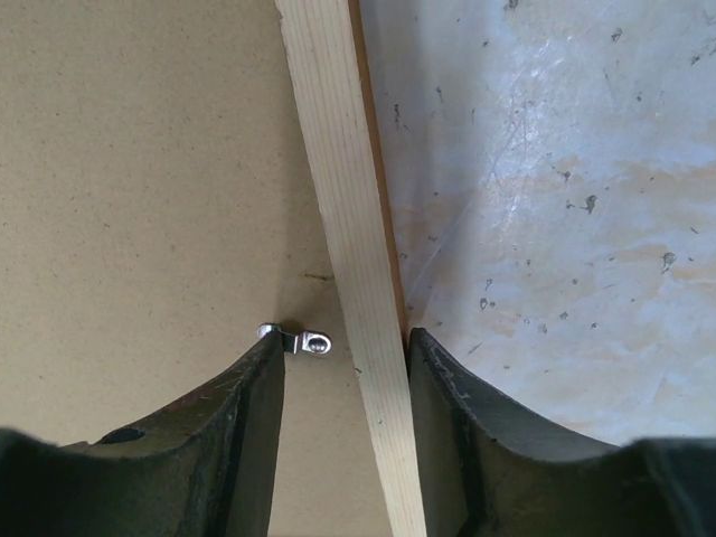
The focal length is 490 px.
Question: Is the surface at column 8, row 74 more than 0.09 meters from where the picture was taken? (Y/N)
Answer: Y

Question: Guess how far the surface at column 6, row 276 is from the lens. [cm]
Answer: 16.1 centimeters from the camera.

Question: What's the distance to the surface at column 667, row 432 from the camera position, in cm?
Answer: Around 16.6 centimeters.

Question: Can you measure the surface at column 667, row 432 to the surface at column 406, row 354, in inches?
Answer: About 3.9 inches, straight-line.

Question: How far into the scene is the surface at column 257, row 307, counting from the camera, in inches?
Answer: Close to 6.2 inches.

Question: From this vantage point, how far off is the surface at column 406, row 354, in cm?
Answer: Maybe 14.8 centimeters.

